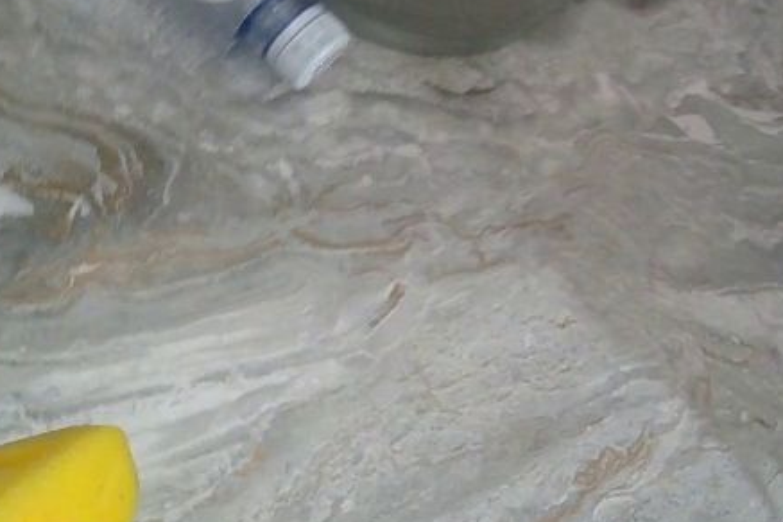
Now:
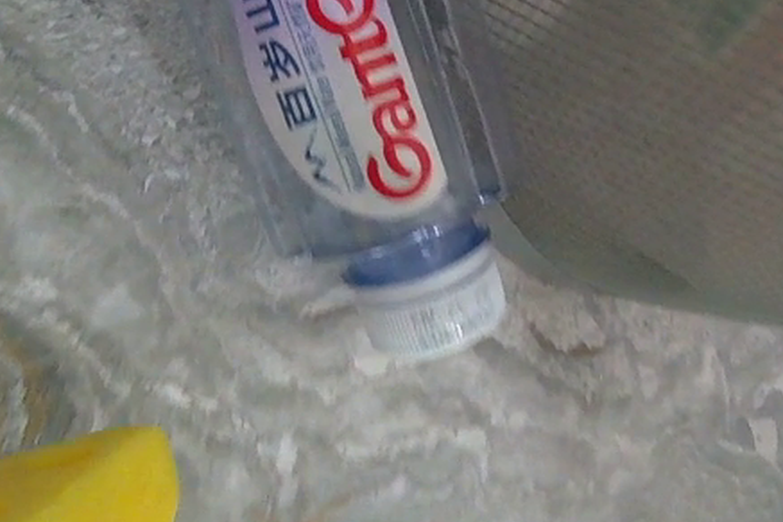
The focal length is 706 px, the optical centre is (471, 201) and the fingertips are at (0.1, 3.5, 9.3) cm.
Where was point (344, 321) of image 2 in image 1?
[291, 99]
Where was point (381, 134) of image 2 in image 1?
out of view
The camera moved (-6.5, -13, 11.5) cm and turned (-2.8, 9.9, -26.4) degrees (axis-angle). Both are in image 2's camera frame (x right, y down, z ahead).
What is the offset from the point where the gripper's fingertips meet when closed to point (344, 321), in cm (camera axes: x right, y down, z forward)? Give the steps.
In image 1: (291, 99)
Lens distortion: small
With the camera's turn undone = (291, 99) rotated by (2.8, -9.9, 26.4) degrees = (234, -45)
Shift in y = -45 - 321 = -366 px
Pixels from centre = -45 - 201 = -246 px
Depth = (focal length * move down - pixels from centre * move ahead) / shift = (706 * (-13) - (-246) * 11.5) / (-366) = (-9178 - (-2829)) / (-366) = -6349 / (-366) = 17.3 cm
Right of the camera = (x - centre x) * depth / focal length = (344 - 471) * 17.3 / 706 = -3.1 cm
Down from the camera = (y - centre y) * depth / focal length = (321 - 201) * 17.3 / 706 = 2.9 cm
From the fingertips = (right, down, depth) - fingertips = (-3.1, 2.9, 17.3) - (0.1, 3.5, 9.3) = (-3.2, -0.6, 8.0) cm
If I closed now, would that point be between the fingertips? no
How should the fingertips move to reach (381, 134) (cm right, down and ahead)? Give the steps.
In image 1: out of view, so can't triangulate
Depth ≈ 12.1 cm
Right of the camera = (x - centre x) * depth / focal length = (381 - 471) * 12.1 / 706 = -1.5 cm
Down from the camera = (y - centre y) * depth / focal length = (134 - 201) * 12.1 / 706 = -1.1 cm
From the fingertips = (right, down, depth) - fingertips = (-1.5, -1.1, 12.1) - (0.1, 3.5, 9.3) = (-1.6, -4.6, 2.8) cm
If I closed now, would that point be between the fingertips? no
